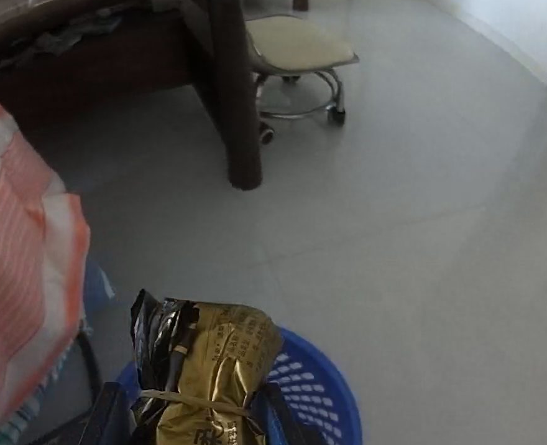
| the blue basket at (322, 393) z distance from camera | 362 mm |
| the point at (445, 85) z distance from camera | 1218 mm |
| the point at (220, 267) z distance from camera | 687 mm |
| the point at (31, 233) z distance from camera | 243 mm |
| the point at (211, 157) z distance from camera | 867 mm |
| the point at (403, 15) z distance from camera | 1675 mm |
